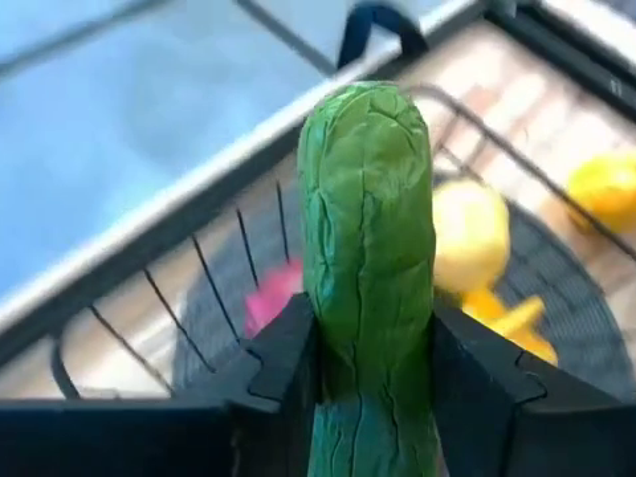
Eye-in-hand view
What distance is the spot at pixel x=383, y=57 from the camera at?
49 cm.
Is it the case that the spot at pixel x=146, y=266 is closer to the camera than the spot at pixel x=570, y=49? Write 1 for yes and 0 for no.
1
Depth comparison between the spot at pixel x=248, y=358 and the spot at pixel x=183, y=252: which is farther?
The spot at pixel x=183, y=252.
